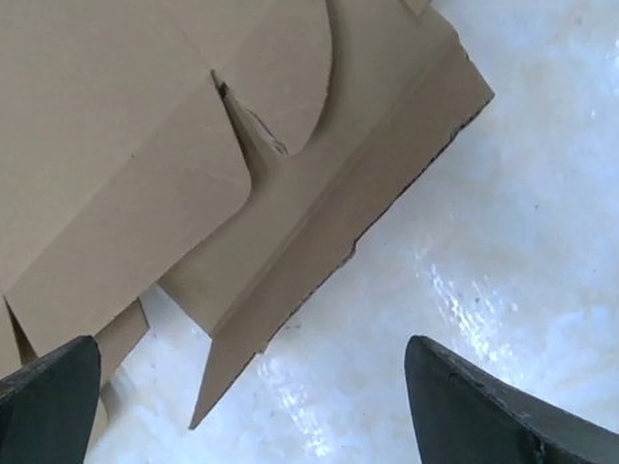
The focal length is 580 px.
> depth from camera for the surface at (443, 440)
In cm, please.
11.7
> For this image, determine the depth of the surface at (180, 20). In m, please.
0.252
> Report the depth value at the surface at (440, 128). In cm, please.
17.5
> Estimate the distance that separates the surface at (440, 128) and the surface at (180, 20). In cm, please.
13.6
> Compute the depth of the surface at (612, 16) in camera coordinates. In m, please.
0.210
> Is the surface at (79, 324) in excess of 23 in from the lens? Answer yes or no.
no
